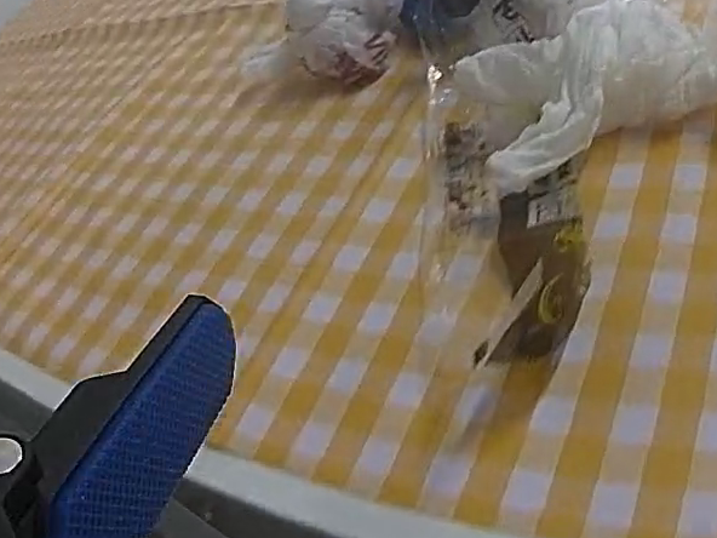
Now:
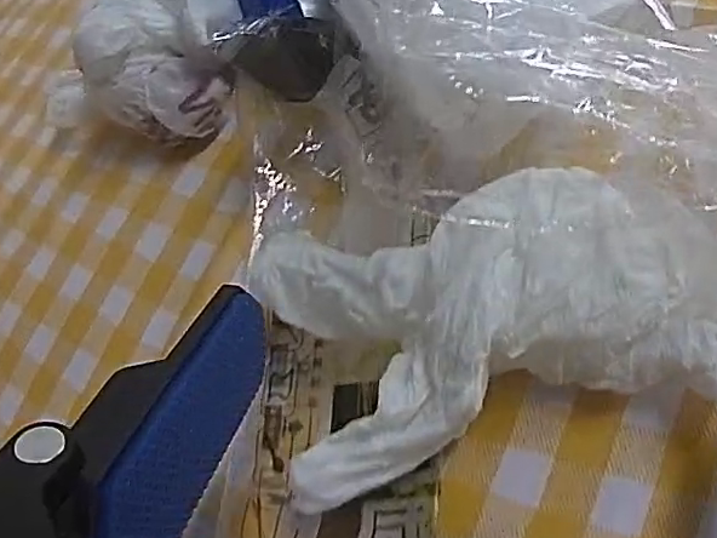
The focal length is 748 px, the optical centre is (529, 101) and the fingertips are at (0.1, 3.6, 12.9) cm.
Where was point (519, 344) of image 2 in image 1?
[620, 73]
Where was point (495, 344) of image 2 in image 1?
[607, 74]
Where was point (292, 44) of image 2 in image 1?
out of view
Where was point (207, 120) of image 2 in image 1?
[380, 58]
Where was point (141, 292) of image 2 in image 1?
[339, 154]
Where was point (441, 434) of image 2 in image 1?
[583, 120]
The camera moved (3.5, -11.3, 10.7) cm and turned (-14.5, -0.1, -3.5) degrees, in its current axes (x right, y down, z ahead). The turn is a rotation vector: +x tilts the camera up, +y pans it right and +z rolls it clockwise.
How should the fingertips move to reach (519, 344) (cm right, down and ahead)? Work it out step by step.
Match in image 1: (620, 73)
Lens distortion: small
Corrected for the turn = (620, 73) rotated by (14.5, 0.1, 3.5) degrees = (633, -116)
Disparity in y = -116 − 344 = -460 px
Pixels from centre = -116 − 101 = -217 px
Depth = (focal length × move down − pixels from centre × move ahead) ÷ disparity = (748 × (-11.3) − (-217) × 10.7) ÷ (-460) = (-8452.4 − (-2321.9)) ÷ (-460) = -6130.5 ÷ (-460) = 13.3 cm
Right of the camera ≈ -0.2 cm
Down from the camera ≈ 4.5 cm
Offset = (right, down, depth) − fingertips = (-0.2, 4.5, 13.3) − (0.1, 3.6, 12.9) = (-0.3, 0.9, 0.4) cm
Would the fingertips close on that exact spot? yes
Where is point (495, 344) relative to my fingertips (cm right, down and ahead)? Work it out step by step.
Match in image 1: (607, 74)
Lens distortion: small
Corrected for the turn = (607, 74) rotated by (14.5, 0.1, 3.5) degrees = (619, -116)
Disparity in y = -116 − 344 = -460 px
Pixels from centre = -116 − 101 = -217 px
Depth = (focal length × move down − pixels from centre × move ahead) ÷ disparity = (748 × (-11.3) − (-217) × 10.7) ÷ (-460) = (-8452.4 − (-2321.9)) ÷ (-460) = -6130.5 ÷ (-460) = 13.3 cm
Right of the camera ≈ -0.6 cm
Down from the camera ≈ 4.5 cm
Offset = (right, down, depth) − fingertips = (-0.6, 4.5, 13.3) − (0.1, 3.6, 12.9) = (-0.7, 0.9, 0.4) cm
Would the fingertips close on that exact spot? yes
